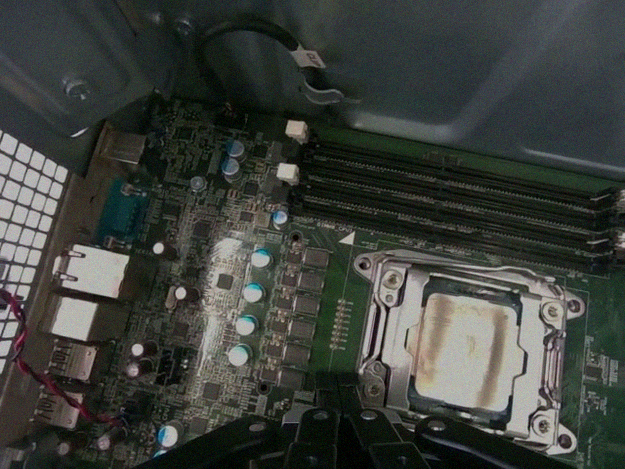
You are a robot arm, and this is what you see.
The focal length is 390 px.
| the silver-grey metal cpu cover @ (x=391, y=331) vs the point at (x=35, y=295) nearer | The point at (x=35, y=295). |
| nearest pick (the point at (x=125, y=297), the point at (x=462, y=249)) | The point at (x=125, y=297). |
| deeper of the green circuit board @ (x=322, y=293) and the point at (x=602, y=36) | The green circuit board @ (x=322, y=293). |
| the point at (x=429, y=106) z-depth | 164 mm. |
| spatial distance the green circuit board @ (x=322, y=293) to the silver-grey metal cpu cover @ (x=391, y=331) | 33 mm. |
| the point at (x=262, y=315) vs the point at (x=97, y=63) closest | The point at (x=97, y=63). |
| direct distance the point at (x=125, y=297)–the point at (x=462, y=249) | 142 mm. |
